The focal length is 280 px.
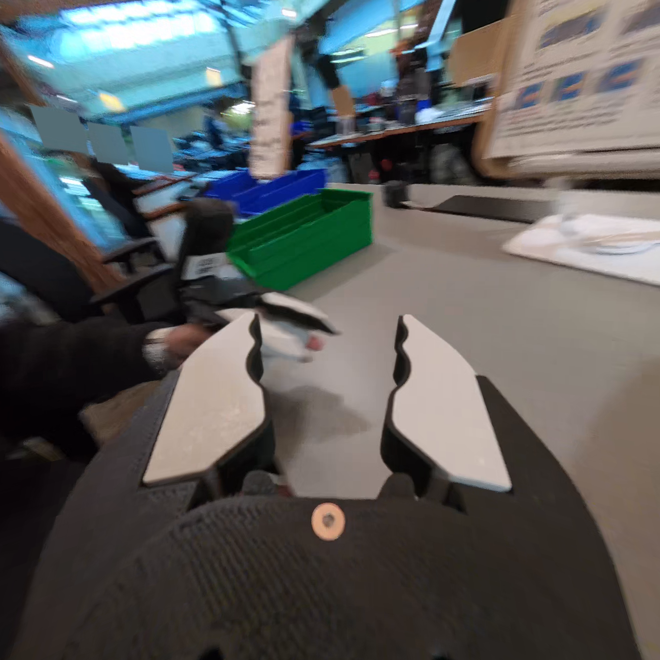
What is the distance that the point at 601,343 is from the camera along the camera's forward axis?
0.943 feet

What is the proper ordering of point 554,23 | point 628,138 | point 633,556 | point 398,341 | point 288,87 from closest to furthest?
point 398,341
point 633,556
point 628,138
point 554,23
point 288,87

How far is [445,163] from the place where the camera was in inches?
87.28

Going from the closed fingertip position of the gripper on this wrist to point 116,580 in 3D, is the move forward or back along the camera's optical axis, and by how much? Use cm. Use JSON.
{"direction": "back", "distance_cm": 10.3}

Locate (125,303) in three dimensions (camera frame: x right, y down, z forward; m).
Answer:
(-0.611, -0.081, 0.827)

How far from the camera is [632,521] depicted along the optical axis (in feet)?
0.594

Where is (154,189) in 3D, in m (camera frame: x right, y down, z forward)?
(-2.080, -1.669, 3.283)

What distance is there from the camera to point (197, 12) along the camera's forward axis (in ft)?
15.484

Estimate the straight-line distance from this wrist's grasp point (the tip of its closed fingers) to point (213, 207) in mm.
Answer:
179

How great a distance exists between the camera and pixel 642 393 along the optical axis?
241mm

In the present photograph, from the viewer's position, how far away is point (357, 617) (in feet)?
0.131

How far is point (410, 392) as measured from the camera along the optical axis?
0.276 feet

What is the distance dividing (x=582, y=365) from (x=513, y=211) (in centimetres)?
42.4

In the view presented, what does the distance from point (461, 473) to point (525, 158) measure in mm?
441

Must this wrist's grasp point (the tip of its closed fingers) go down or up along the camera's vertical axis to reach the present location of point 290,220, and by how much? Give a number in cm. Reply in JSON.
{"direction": "up", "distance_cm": 26.6}

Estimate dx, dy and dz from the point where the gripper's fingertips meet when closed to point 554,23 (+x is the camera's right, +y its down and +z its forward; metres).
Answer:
(0.259, -0.346, 0.173)

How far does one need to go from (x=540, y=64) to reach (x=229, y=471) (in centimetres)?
52.3

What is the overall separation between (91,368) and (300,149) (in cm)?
475.2

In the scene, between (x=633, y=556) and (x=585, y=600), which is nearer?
(x=585, y=600)

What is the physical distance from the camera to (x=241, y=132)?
4954 millimetres

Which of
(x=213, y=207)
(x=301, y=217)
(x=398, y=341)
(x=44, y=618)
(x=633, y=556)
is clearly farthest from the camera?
(x=301, y=217)

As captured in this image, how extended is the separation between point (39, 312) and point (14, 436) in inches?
48.20

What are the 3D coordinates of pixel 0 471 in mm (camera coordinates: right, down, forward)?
(-272, 117, 229)

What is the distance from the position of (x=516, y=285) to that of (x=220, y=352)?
1.400ft

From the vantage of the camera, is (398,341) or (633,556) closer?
(398,341)

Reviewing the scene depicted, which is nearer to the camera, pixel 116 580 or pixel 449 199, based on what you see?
pixel 116 580

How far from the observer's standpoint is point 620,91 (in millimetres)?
286
